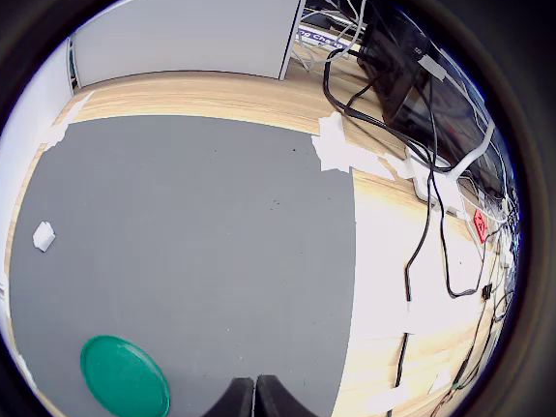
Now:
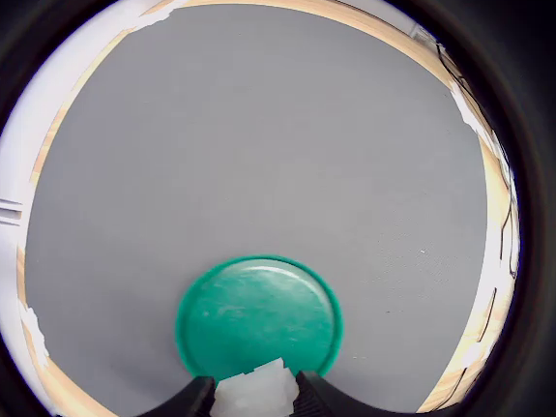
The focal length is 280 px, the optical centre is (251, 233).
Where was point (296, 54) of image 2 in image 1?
[131, 181]
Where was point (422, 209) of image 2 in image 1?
[224, 297]
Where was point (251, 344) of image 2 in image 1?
[117, 384]
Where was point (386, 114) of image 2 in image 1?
[193, 220]
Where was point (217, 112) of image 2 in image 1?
[83, 244]
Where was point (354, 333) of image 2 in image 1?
[179, 387]
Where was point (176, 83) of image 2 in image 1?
[65, 218]
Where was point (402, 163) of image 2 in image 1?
[203, 263]
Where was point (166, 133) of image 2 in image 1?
[62, 257]
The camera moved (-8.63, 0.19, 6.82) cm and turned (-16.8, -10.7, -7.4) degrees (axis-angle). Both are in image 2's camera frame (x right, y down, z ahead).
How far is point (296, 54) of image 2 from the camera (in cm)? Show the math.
In image 1: (131, 181)
Lens distortion: too large to triangulate
Estimated depth ≈ 14.1 cm
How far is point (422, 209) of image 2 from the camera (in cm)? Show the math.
In image 1: (224, 297)
Lens distortion: too large to triangulate
Estimated depth ≈ 13.0 cm
